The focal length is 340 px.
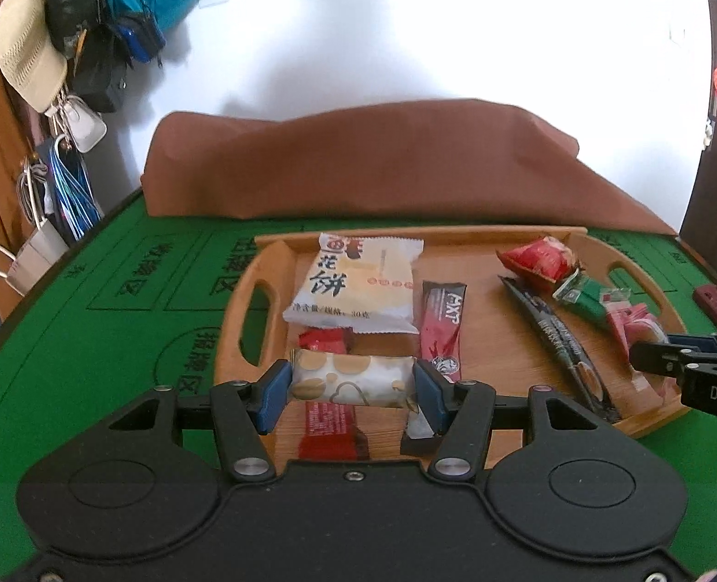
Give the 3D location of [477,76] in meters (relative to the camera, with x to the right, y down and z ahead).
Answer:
(0.306, -0.546, 0.714)

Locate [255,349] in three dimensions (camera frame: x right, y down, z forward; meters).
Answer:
(-0.077, 0.044, 0.247)

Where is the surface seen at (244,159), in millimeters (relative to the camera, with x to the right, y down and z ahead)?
(-142, -164, 391)

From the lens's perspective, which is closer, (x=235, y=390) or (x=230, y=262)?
(x=235, y=390)

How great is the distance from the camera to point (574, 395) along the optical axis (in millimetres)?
189

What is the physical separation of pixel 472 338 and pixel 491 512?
0.654 ft

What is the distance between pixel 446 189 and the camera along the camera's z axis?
15.97 inches

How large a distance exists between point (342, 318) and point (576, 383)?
16.5cm

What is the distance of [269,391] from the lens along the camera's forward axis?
107 millimetres

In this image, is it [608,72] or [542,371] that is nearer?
[542,371]

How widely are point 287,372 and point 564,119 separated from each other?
1020 mm

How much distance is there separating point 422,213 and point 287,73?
23.91 inches

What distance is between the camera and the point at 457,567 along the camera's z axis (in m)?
0.036

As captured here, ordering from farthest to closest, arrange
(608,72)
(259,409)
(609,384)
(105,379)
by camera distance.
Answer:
(608,72) > (105,379) > (609,384) > (259,409)

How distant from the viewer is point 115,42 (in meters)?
0.403

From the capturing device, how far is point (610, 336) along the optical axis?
0.226 meters

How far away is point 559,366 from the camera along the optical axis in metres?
0.210

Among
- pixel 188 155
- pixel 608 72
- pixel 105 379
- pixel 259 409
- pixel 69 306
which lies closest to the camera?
pixel 259 409

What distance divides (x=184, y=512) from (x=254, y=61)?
925 mm

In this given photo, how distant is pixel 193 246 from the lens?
0.378 m

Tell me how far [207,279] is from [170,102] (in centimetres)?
75.4

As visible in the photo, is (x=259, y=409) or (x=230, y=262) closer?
(x=259, y=409)

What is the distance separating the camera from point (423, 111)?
1.409 feet
